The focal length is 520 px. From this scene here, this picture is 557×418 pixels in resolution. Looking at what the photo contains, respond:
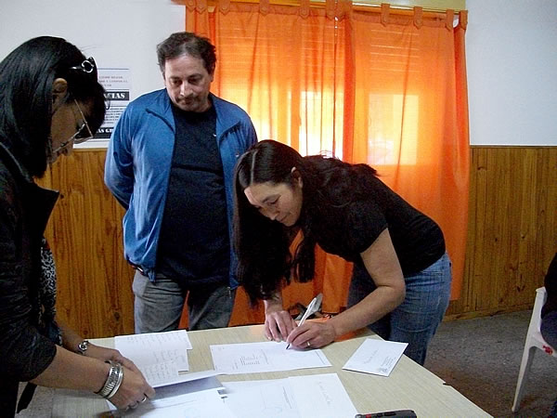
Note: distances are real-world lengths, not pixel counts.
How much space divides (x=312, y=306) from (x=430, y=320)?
0.39m

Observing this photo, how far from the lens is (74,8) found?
2492 mm

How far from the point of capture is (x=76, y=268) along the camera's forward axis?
2635mm

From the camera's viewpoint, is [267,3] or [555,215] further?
[555,215]

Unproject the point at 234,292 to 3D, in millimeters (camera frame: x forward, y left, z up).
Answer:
(1938, 166, -313)

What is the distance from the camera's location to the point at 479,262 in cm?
344

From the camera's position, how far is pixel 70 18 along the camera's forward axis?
2.49 meters

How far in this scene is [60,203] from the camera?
2.57 m

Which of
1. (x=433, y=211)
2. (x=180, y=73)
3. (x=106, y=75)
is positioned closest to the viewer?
(x=180, y=73)

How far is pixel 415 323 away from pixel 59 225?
6.08 feet

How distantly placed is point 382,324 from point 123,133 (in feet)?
3.72

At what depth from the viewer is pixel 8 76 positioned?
2.86ft

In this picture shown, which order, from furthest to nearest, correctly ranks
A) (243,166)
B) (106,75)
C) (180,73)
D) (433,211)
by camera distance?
1. (433,211)
2. (106,75)
3. (180,73)
4. (243,166)

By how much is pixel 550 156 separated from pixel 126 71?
9.12 feet

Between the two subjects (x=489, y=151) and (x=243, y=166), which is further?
(x=489, y=151)

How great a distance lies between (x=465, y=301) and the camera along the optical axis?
3.45 m

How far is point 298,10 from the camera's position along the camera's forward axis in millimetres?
2719

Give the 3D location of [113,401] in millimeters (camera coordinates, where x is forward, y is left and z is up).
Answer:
(1006, 322, -376)

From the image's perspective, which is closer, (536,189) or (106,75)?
(106,75)

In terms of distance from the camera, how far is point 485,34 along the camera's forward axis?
3234 mm

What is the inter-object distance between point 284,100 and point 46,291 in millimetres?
1904

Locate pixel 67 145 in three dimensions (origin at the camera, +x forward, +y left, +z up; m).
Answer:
(1.02, 0.42, 0.13)

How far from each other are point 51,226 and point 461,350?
2360 mm
